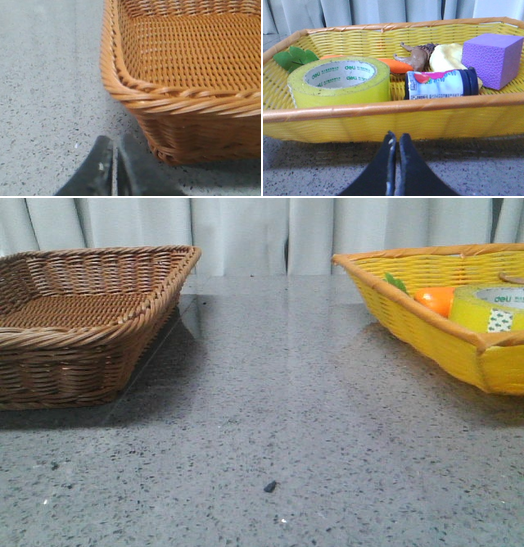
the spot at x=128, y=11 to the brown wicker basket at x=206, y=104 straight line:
298 millimetres
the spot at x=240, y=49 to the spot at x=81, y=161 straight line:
222 millimetres
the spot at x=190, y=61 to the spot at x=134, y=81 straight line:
173 millimetres
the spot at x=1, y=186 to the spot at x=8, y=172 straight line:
12 millimetres
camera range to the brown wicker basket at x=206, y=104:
148 millimetres
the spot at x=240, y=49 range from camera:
340 millimetres
